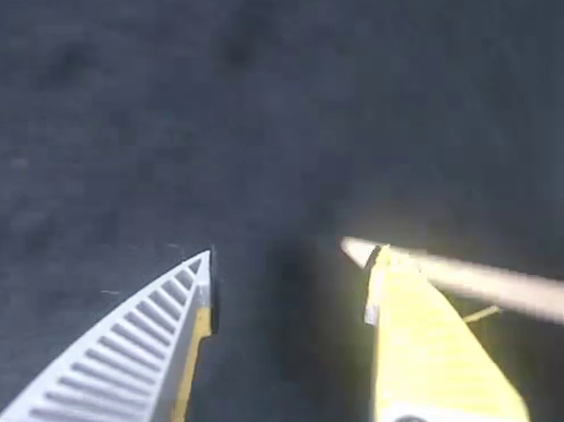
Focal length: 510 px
camera to the spot at column 351, row 26 distance pls
Answer in a sentence.
=> The camera's distance to the spot at column 351, row 26 comes out to 17.3 cm.
What is the depth value of the loose chopstick at column 507, row 290? Answer in a sentence.
=> The camera's distance to the loose chopstick at column 507, row 290 comes out to 16.6 cm.
Quick one: depth of the spot at column 467, row 163? Answer in a sentence.
=> In camera coordinates, the spot at column 467, row 163 has a depth of 17.1 cm.
I need to know: is the spot at column 0, row 266 over 7 cm from the camera?
=> Yes.
Camera distance of the spot at column 178, row 259? Answer in a sentence.
=> The camera's distance to the spot at column 178, row 259 comes out to 15.9 cm.
